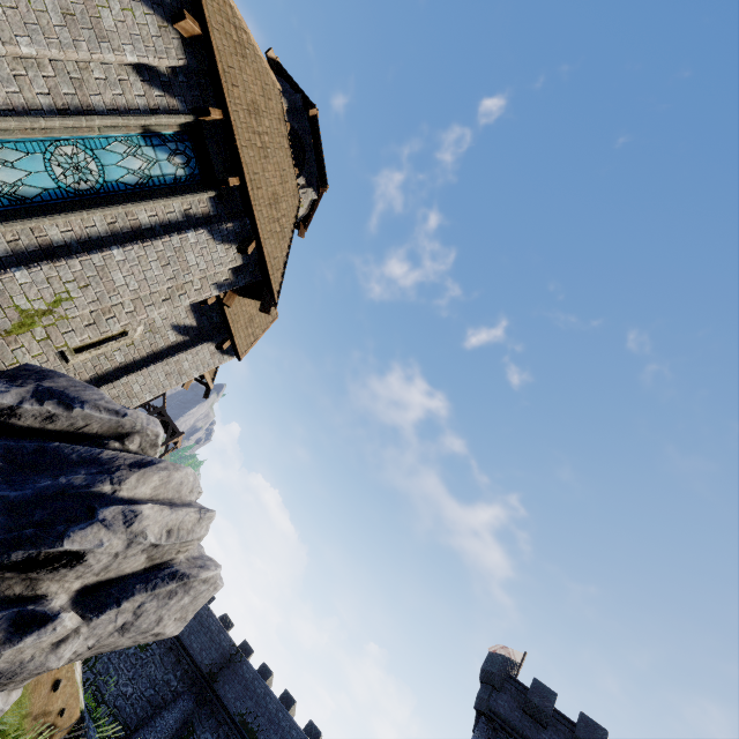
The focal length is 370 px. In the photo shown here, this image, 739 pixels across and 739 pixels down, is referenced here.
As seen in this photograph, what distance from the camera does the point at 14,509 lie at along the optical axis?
5434 mm

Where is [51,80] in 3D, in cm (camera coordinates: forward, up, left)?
(596, 467, 513)

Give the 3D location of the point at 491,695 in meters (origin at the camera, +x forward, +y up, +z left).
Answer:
(21.92, -19.35, -7.23)

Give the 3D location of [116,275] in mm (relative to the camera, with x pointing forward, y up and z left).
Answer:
(7105, 1810, 4874)

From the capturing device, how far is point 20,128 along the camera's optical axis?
5.88 m

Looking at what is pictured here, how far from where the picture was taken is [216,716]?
84.5 ft

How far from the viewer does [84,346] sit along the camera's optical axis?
380 inches

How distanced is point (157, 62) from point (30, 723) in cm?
1507

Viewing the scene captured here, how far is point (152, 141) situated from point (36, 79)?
1.79 meters

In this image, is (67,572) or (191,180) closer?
(67,572)

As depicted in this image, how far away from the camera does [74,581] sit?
600 cm

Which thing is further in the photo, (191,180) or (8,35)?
(191,180)

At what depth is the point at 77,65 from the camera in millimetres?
6148

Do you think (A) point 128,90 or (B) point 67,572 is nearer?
(B) point 67,572

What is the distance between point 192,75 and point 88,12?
5.83 feet

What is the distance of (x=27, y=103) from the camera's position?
582cm

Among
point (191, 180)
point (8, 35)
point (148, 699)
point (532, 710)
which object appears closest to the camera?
point (8, 35)

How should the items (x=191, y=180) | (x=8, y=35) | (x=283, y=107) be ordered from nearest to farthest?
(x=8, y=35) < (x=191, y=180) < (x=283, y=107)

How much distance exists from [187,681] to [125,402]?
92.2ft

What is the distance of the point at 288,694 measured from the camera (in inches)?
1160

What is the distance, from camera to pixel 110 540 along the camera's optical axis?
5793 mm

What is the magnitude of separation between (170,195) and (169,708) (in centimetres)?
3371

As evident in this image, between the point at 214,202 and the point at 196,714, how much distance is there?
34.2m
